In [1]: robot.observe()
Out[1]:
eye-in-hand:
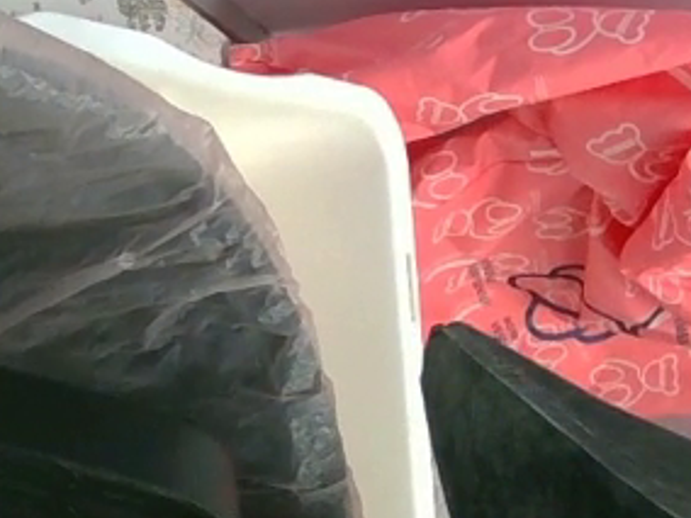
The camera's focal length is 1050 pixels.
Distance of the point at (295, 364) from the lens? Close to 0.256 m.
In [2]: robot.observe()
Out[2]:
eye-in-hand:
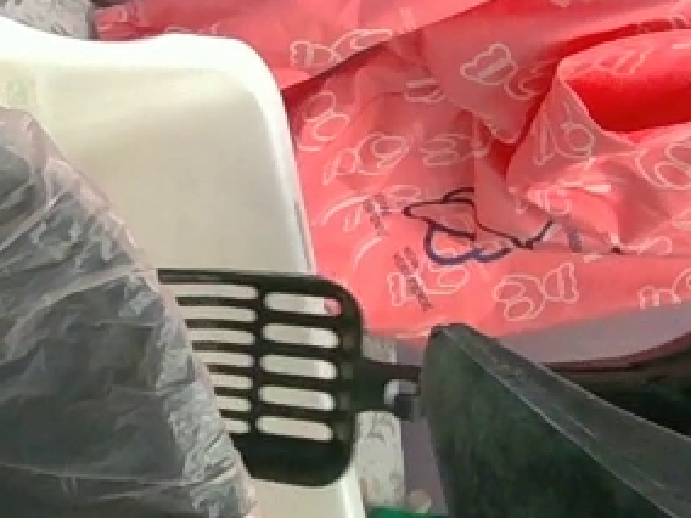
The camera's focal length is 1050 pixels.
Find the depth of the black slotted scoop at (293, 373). Somewhere near 0.498 m.
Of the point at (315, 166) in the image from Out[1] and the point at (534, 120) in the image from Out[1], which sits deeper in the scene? The point at (534, 120) in the image from Out[1] is the farther one.
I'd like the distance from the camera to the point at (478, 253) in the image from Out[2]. The point at (478, 253) in the image from Out[2] sits about 0.895 m away.
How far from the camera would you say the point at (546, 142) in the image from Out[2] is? Depth: 0.671 m.
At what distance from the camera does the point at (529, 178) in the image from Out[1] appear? Roughly 0.736 m from the viewpoint.
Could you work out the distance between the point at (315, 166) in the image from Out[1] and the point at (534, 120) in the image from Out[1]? Estimated: 0.167 m.
